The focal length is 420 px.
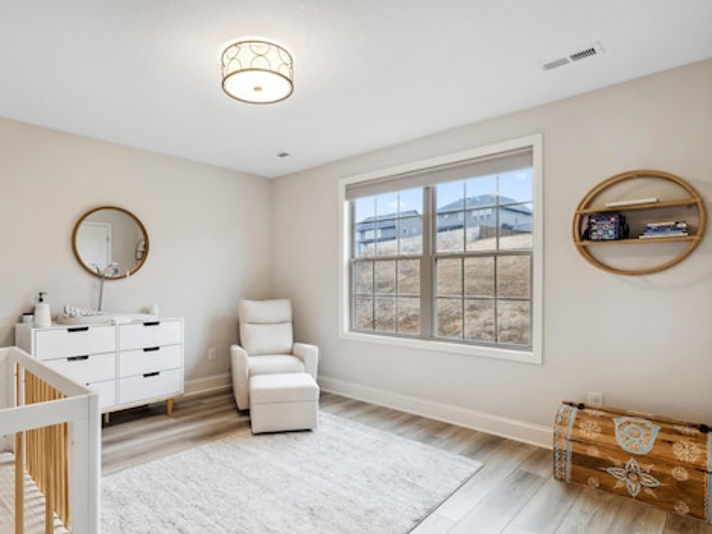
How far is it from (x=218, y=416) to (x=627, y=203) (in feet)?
11.0

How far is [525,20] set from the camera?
2.17m

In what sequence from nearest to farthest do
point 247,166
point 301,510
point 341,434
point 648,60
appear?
point 301,510 < point 648,60 < point 341,434 < point 247,166

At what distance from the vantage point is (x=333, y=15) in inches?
79.2

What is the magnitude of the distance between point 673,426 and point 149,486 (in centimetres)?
291

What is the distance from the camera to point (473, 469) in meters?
2.66

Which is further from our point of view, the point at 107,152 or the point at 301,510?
the point at 107,152

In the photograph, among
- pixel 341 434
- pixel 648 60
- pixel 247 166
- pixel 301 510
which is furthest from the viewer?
pixel 247 166

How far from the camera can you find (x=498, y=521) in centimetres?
211

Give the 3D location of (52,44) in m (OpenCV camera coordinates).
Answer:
(-1.59, -1.16, 2.07)

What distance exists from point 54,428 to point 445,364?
113 inches

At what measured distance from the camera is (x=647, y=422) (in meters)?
2.48

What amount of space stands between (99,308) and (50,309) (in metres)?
0.38

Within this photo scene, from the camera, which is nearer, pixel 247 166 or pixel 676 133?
pixel 676 133

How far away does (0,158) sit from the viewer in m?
2.90

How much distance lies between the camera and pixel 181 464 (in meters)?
2.51

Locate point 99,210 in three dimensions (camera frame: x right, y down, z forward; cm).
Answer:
(-225, -49, 345)

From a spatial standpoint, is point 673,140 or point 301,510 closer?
point 301,510

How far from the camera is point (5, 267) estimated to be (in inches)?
114

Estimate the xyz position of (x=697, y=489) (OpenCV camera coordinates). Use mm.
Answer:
(1656, 1098, 2208)

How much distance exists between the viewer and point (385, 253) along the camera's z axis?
13.6ft

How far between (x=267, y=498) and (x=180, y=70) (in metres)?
2.48

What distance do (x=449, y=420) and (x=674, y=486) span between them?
1.48m
